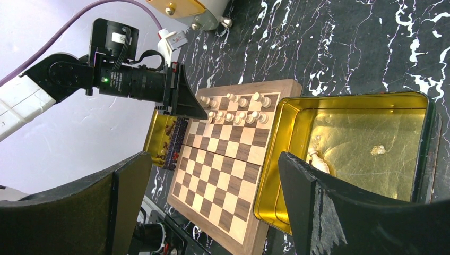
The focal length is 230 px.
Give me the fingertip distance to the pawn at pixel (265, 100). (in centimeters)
24.4

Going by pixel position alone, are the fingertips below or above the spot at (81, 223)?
above

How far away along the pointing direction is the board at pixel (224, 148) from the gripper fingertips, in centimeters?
17.2

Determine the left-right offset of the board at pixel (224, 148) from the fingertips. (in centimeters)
right by 0.8

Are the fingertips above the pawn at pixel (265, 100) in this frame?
no

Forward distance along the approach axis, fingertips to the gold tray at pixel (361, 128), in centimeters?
9.6

